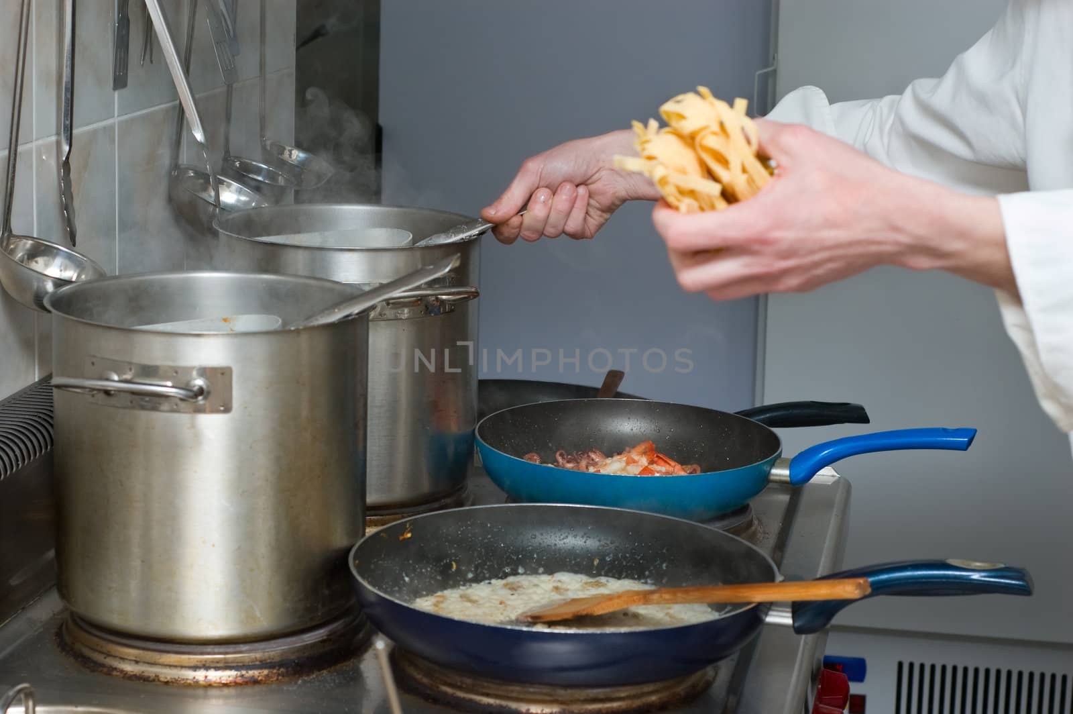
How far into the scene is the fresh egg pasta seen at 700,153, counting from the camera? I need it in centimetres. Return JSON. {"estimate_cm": 111}
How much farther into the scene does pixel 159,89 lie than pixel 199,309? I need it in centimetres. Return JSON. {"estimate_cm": 37}
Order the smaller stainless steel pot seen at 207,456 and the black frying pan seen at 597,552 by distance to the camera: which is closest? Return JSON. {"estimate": "smaller stainless steel pot"}
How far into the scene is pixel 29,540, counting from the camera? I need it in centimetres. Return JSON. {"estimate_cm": 132}
